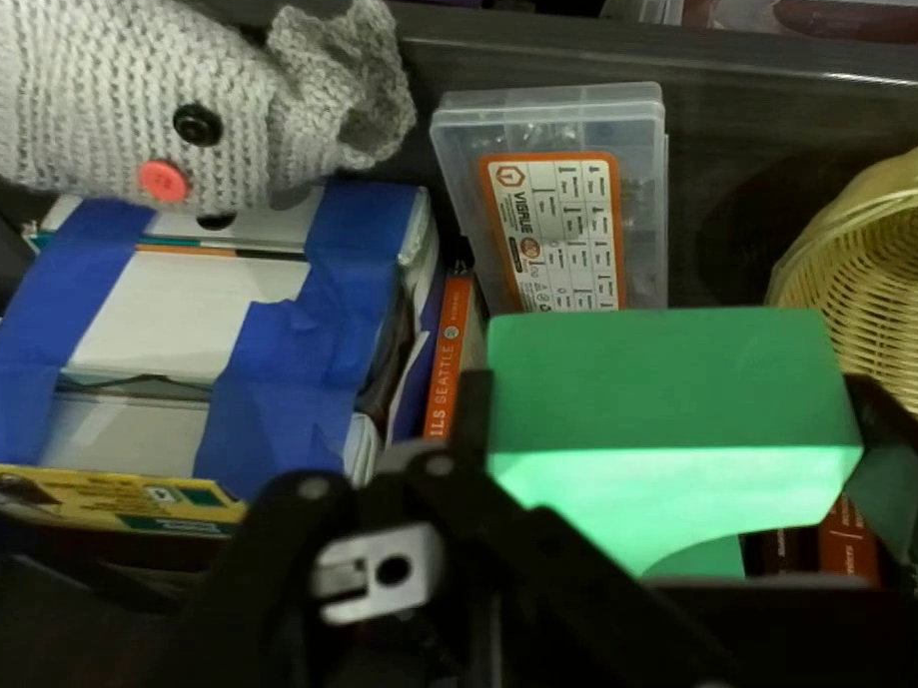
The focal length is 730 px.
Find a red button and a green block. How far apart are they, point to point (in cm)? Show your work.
Red button: at (164, 182), depth: about 29.6 cm
Green block: at (674, 431), depth: about 14.0 cm
Difference in the image plane: about 19.2 cm
Depth difference = 29.6 - 14.0 = 15.6 cm
Distance = sqrt(difference in the image plane^2 + depth difference^2) = sqrt(19.2^2 + 15.6^2) = 24.7 cm
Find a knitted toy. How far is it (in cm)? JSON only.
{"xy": [124, 102], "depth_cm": 27.6}
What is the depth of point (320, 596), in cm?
10.3
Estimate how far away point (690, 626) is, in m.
0.076
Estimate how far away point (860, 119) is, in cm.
30.7
